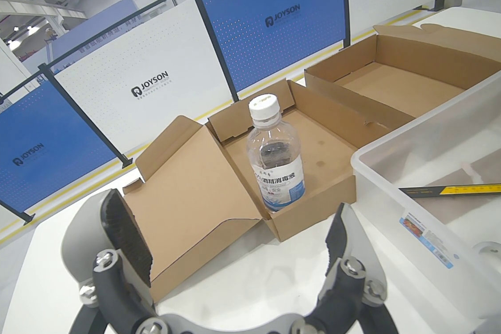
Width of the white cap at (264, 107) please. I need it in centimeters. 3.0 centimeters
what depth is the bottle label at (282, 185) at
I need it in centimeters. 26.8 centimeters
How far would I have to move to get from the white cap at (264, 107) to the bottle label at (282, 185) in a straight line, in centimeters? 10.0 centimeters
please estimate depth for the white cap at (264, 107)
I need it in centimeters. 21.0 centimeters
